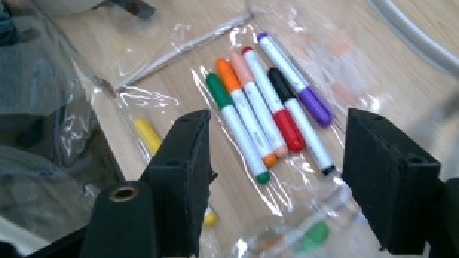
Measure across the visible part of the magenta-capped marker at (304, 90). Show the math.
True size: about 13.5 cm
Endpoints: (259, 34), (331, 123)
Size in pixels = sqrt((331 - 259)^2 + (123 - 34)^2) = 114 px
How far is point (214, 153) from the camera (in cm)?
34.0
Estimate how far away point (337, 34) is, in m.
0.398
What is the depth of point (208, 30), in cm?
40.2
